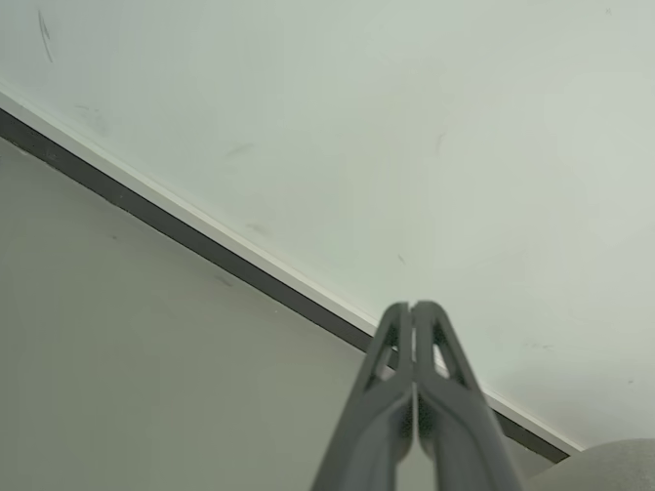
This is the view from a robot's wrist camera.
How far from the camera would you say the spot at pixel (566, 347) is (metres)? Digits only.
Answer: 0.754
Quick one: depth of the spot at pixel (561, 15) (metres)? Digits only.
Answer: 0.516
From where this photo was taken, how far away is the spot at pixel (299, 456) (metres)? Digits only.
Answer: 0.635
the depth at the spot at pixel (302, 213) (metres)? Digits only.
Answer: 0.720
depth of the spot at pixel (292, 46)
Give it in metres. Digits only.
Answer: 0.600
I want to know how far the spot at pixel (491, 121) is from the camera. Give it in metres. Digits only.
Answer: 0.592
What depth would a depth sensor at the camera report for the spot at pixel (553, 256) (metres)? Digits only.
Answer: 0.671
